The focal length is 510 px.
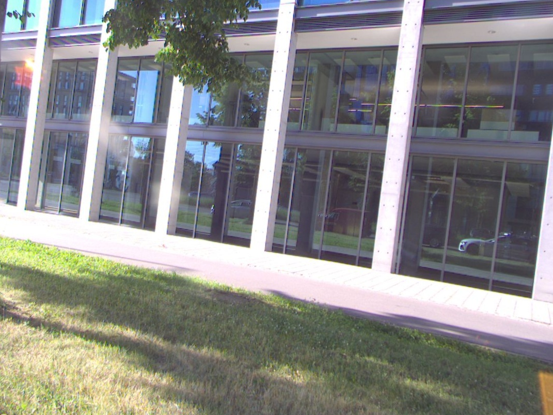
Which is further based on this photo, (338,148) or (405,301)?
(338,148)

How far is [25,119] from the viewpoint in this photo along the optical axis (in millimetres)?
23462

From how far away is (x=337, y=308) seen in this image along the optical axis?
28.1 feet

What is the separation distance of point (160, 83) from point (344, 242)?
1263 cm

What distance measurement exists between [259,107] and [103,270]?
26479 millimetres

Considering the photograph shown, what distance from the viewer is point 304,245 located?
18756 mm

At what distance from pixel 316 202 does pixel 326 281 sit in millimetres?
7860

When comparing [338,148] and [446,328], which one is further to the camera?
[338,148]

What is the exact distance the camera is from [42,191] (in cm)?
2532

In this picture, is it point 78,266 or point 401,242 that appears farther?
point 401,242

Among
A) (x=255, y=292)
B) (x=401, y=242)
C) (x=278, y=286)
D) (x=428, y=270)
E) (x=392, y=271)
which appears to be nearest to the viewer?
(x=255, y=292)

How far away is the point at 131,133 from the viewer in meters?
20.3

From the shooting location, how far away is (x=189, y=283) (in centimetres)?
837

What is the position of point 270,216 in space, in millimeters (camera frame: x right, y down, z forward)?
(-204, 261, 15612)

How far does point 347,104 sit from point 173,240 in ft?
22.9

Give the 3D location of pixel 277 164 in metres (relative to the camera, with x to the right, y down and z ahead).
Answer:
(-0.01, -1.25, 15.56)

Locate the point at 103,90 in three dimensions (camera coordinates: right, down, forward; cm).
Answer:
(-655, -426, 1866)

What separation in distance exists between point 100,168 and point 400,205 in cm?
1123

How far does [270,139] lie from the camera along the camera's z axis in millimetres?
15538

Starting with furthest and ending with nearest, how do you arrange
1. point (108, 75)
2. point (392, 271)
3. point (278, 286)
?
point (108, 75), point (392, 271), point (278, 286)

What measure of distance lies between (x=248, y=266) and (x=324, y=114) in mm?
8216

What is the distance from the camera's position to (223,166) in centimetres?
2034

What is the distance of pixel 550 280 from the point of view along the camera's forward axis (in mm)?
12343
